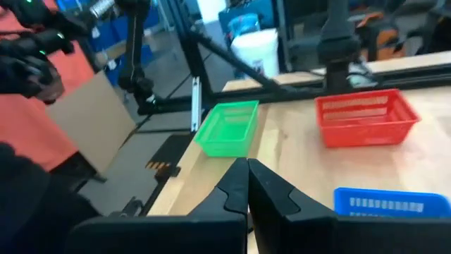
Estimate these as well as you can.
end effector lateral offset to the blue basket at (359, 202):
6.3 inches to the right
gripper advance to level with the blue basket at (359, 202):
5.7 inches
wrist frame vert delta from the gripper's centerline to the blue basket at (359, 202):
5.3 inches down
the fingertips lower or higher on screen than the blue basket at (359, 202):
higher
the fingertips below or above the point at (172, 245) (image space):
above
